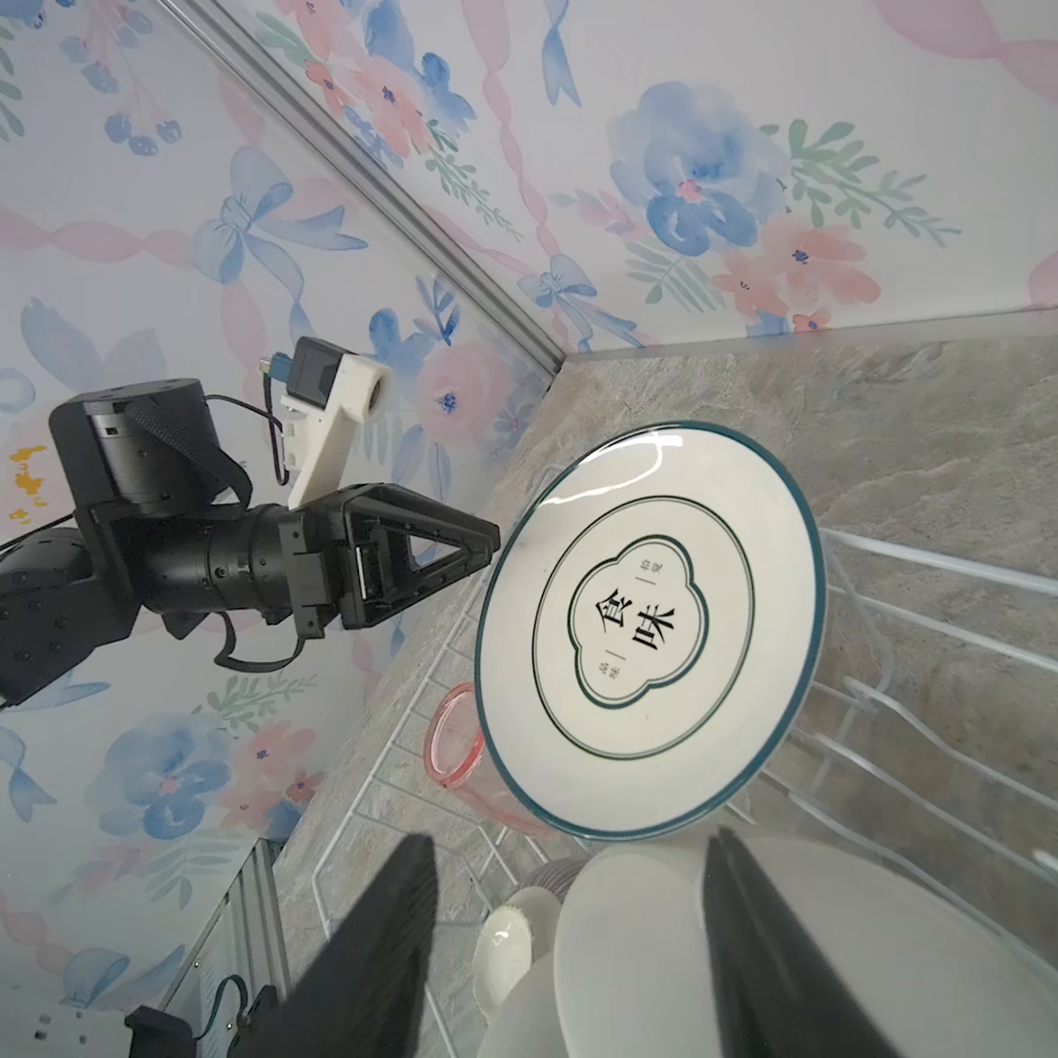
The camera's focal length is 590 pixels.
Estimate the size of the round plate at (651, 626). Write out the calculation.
Physical size ~ 19.2 cm
Edges: (591, 836), (710, 425)
Size in pixels = sqrt((710 - 591)**2 + (836 - 425)**2) = 428 px
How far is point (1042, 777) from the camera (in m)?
0.26
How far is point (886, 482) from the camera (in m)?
0.38
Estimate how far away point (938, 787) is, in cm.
28.3
